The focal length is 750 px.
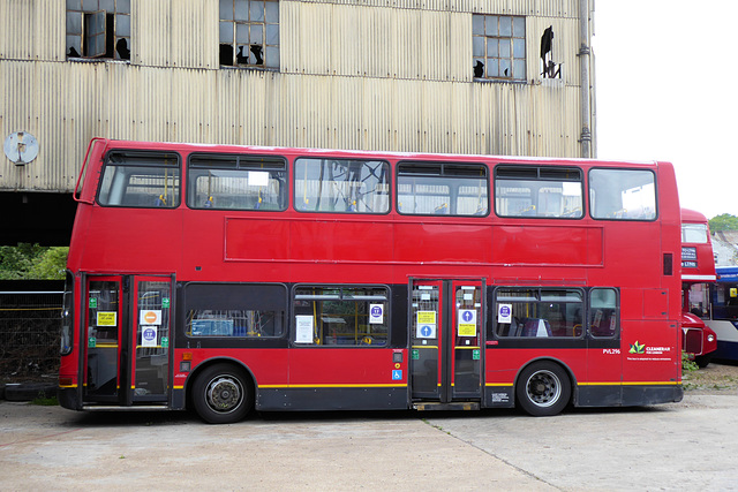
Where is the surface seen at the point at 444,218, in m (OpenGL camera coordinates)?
(1.14, 0.42, -11.34)

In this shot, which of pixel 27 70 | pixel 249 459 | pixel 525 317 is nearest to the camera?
pixel 249 459

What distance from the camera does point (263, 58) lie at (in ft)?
48.6

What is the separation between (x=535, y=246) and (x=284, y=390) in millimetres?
4391

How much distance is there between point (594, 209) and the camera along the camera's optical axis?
11727mm

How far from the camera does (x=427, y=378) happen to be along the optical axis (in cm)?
1129

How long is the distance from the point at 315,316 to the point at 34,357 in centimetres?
787

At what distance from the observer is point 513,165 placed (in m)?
11.6

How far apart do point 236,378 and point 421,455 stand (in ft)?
11.6

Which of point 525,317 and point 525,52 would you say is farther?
point 525,52

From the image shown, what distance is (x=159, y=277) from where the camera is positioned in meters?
10.8

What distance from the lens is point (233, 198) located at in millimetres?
10945

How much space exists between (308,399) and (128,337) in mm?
2723

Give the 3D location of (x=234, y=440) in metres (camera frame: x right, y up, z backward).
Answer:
(-1.69, -2.45, -9.44)

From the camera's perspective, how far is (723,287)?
71.4 ft

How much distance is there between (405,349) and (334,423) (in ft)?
4.93

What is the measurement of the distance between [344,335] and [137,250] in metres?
3.23

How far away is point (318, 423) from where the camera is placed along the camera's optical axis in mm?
11055

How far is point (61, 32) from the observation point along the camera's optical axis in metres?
14.0

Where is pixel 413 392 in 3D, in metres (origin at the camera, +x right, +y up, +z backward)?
(0.67, -2.19, -11.23)

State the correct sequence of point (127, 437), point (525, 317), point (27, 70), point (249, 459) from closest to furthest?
1. point (249, 459)
2. point (127, 437)
3. point (525, 317)
4. point (27, 70)

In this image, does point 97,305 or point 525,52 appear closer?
point 97,305

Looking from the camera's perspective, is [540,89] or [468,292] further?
[540,89]
